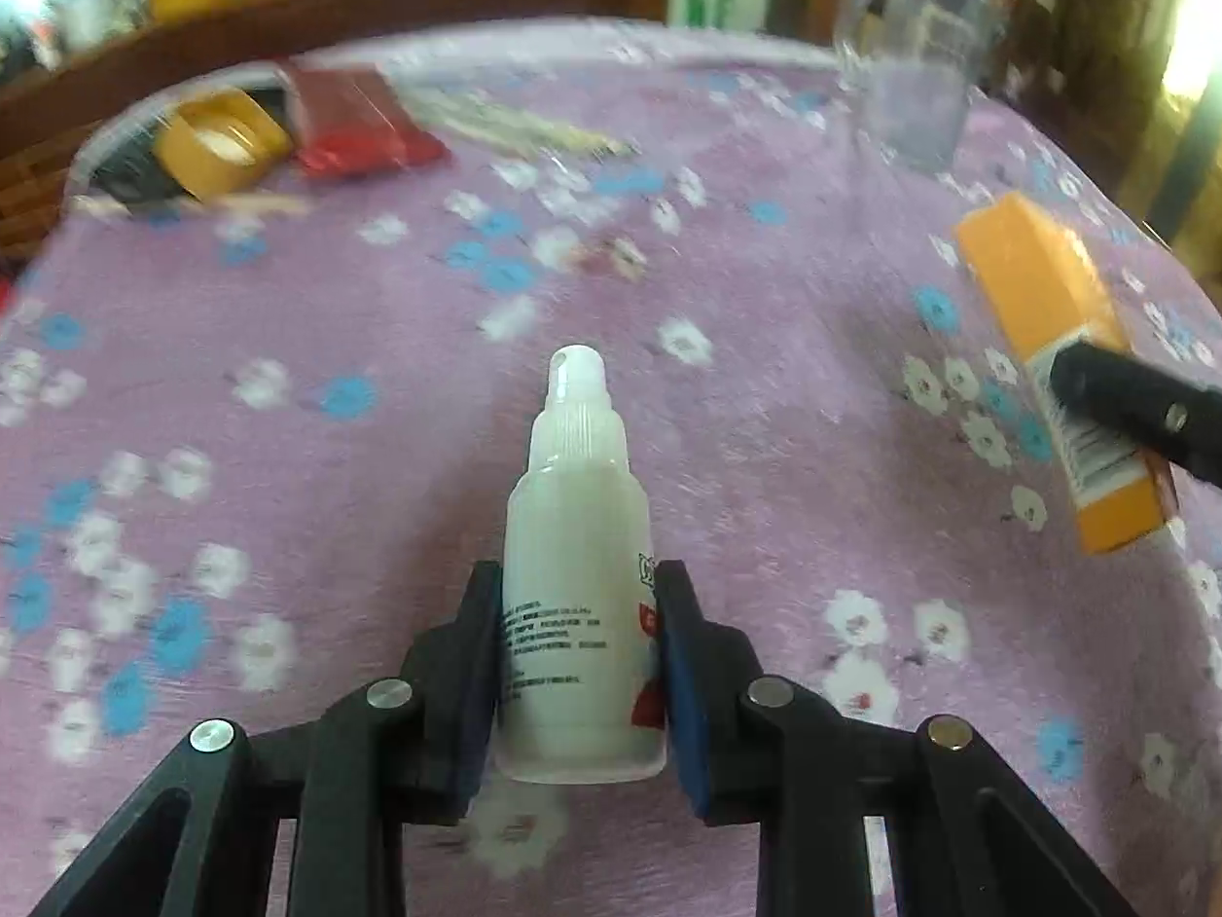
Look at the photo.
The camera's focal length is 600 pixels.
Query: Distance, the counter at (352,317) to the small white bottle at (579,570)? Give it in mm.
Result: 164 millimeters
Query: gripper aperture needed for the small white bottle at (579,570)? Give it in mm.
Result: 28 millimeters
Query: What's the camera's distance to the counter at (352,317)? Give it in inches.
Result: 8.7 inches
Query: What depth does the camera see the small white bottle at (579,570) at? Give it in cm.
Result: 10.2 centimeters
